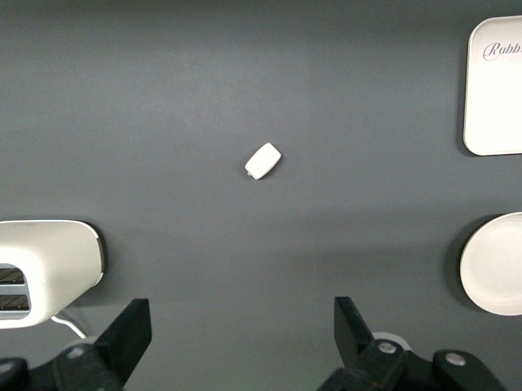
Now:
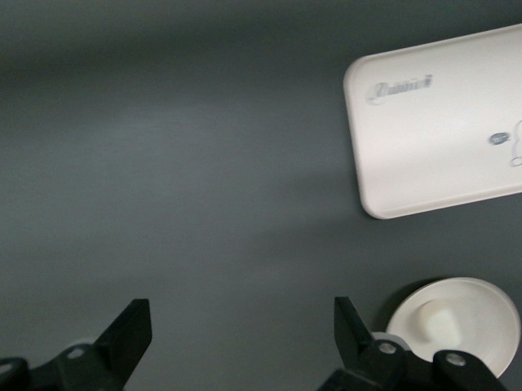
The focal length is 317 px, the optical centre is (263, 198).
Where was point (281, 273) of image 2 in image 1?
[384, 191]
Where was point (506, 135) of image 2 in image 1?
out of view
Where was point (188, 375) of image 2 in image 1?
[289, 268]
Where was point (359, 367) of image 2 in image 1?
on the gripper
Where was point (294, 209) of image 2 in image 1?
[405, 138]
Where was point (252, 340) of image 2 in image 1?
[348, 246]
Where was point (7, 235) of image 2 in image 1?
[170, 125]
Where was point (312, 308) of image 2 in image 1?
[403, 225]
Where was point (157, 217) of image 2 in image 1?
[294, 127]
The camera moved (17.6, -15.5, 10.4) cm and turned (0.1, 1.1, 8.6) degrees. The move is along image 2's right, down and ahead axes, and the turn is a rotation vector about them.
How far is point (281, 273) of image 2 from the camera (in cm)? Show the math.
In image 1: (384, 191)
Lens distortion: small
Corrected for the turn = (384, 191) rotated by (-0.1, -1.1, -8.6) degrees = (375, 174)
Disparity in y = 174 − 273 = -99 px
Pixels from centre = 174 − 198 = -24 px
Depth = (focal length × move down − pixels from centre × move ahead) / disparity = (317 × (-15.5) − (-24) × 10.4) / (-99) = (-4913.5 − (-249.6)) / (-99) = -4663.9 / (-99) = 47.1 cm
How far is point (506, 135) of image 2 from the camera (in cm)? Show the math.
In image 1: out of view, so can't triangulate
Estimated depth ≈ 43.5 cm
